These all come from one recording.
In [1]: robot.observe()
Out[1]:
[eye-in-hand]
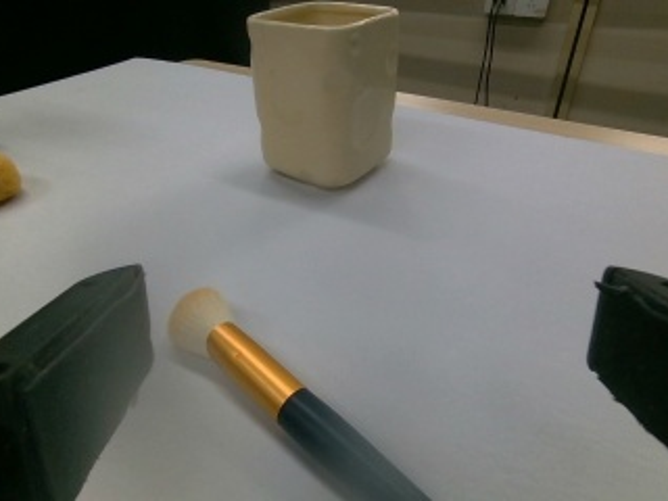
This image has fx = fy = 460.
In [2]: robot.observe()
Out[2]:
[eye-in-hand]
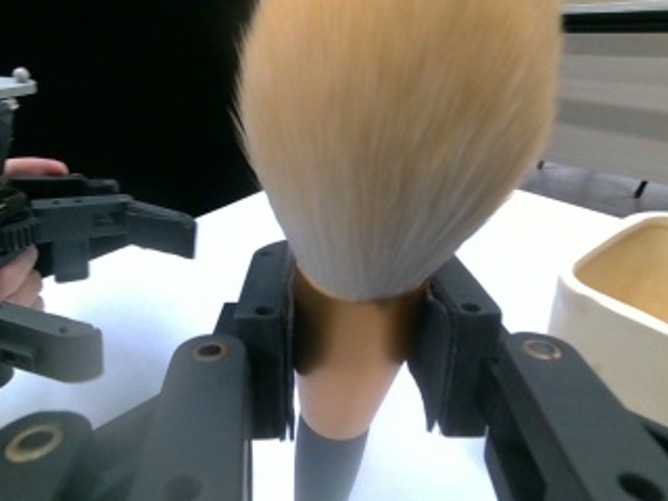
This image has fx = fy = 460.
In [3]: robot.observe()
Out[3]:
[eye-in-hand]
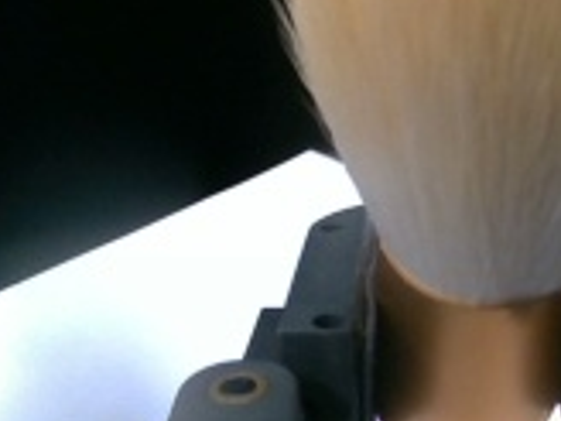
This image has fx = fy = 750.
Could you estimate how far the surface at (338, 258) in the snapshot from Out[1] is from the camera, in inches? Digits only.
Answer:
10.2
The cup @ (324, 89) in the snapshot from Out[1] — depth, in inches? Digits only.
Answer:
10.8
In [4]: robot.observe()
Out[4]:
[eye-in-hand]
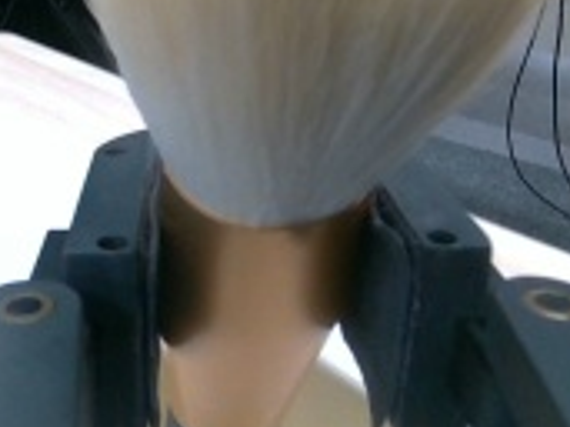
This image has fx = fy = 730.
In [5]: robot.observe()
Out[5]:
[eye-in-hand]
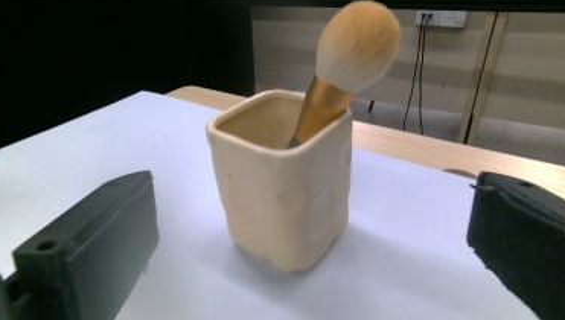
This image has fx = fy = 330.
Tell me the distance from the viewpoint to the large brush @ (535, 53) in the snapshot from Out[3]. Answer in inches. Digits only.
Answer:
2.2
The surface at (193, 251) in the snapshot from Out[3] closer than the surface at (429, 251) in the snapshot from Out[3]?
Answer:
No
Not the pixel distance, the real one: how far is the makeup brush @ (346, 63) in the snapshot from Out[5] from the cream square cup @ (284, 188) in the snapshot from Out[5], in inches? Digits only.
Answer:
3.2
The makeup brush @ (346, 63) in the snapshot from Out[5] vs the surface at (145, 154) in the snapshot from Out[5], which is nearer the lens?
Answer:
makeup brush @ (346, 63) in the snapshot from Out[5]
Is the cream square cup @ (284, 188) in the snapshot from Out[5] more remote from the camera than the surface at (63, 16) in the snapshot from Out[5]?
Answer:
No
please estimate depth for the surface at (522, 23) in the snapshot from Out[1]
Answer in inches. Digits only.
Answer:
51.6
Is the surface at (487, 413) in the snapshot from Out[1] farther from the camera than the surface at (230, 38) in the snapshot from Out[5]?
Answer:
No
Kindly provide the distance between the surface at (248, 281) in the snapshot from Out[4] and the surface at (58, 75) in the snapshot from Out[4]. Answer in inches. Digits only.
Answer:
18.7
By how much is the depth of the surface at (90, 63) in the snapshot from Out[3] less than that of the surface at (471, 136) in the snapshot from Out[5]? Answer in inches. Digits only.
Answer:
10.7
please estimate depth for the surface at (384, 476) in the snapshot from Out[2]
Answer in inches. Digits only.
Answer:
9.2
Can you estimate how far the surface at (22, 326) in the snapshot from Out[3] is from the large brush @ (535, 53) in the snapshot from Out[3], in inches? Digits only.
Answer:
18.9
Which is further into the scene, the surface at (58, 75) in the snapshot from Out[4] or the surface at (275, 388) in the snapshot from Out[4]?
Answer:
surface at (58, 75) in the snapshot from Out[4]
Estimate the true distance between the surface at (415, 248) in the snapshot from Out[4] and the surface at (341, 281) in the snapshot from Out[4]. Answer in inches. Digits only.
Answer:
0.6
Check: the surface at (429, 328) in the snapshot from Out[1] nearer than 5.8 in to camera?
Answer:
No
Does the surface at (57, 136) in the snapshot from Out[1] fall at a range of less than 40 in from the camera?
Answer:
Yes
